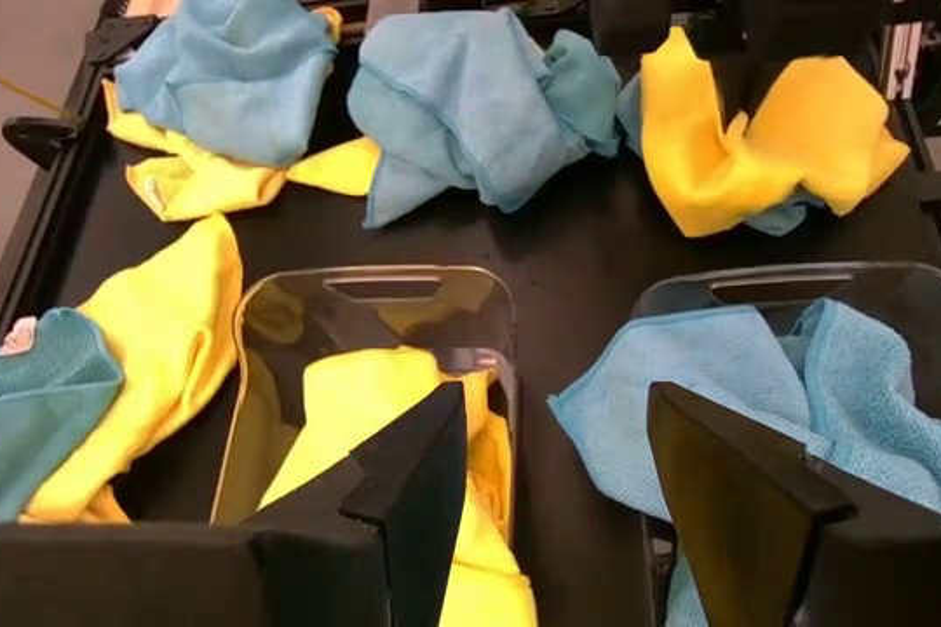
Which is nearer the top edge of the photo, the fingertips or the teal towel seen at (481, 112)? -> The teal towel seen at (481, 112)
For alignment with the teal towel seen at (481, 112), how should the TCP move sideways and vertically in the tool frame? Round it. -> Left by 3 centimetres, up by 6 centimetres
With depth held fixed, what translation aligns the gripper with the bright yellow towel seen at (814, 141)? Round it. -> Right by 19 centimetres, up by 4 centimetres
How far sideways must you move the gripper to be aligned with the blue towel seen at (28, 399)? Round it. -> Left by 34 centimetres
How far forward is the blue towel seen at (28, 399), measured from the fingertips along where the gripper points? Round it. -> About 25 centimetres
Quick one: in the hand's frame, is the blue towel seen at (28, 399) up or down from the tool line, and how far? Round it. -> Down by 13 centimetres
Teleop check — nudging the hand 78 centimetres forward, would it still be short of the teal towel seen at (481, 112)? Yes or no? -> No
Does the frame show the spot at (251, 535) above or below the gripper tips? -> Below
